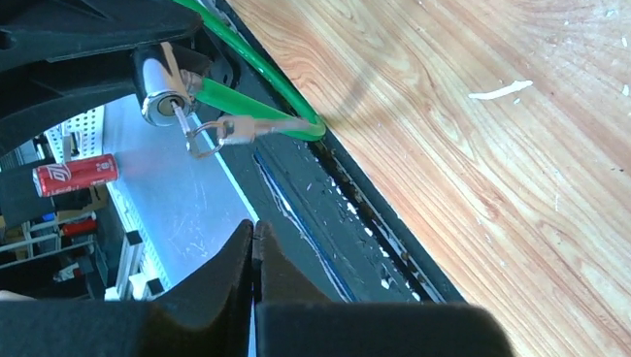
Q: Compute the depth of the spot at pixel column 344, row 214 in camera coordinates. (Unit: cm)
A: 35 cm
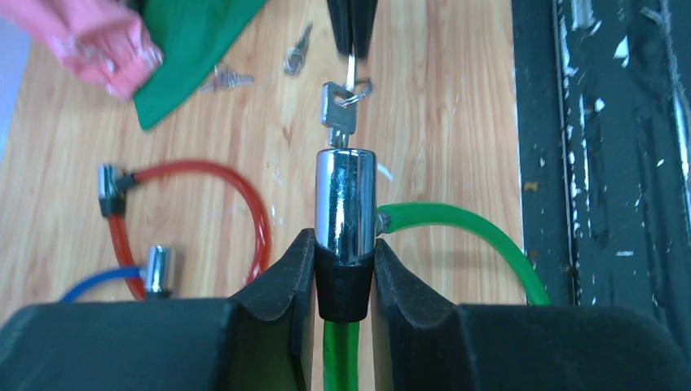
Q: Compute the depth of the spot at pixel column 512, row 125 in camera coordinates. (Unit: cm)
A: 27 cm
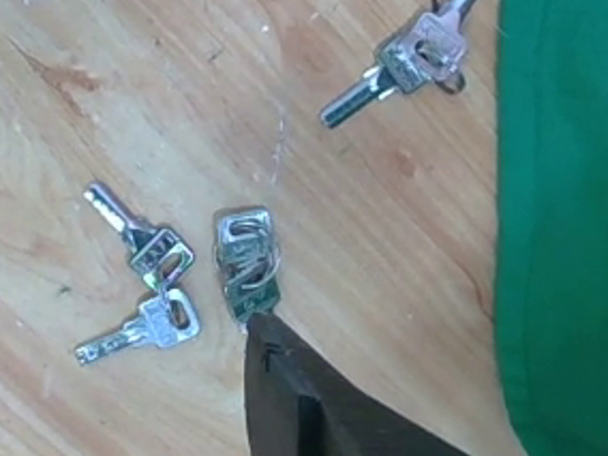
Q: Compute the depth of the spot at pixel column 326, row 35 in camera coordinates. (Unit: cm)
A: 29 cm
